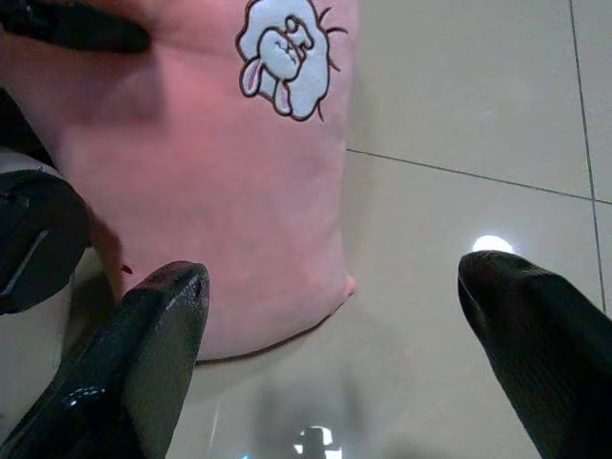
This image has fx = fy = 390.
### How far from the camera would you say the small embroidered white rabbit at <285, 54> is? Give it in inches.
Roughly 9.8 in.

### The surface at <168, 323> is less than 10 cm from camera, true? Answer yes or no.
Yes.

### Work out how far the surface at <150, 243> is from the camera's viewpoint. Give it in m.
Roughly 0.302 m.

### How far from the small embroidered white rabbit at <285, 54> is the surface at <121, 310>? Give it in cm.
Roughly 22.1 cm.

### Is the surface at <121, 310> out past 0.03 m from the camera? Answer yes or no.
Yes.

